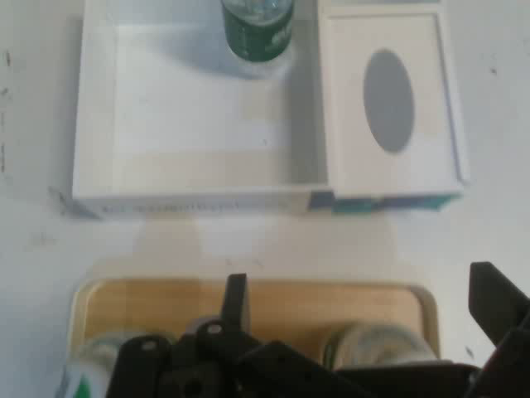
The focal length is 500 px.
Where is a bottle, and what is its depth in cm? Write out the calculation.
Position in the image: (258, 25)
Endpoints: (227, 38), (290, 38)
Size in pixels = 290 - 227 = 63 px
True size ≈ 5.2 cm
Distance from the camera = focal length * true size / size in pixels = 500 * 5.2 / 63 = 41.3 cm
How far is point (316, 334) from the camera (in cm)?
42.7
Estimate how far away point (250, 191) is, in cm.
38.1
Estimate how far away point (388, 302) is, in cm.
43.5
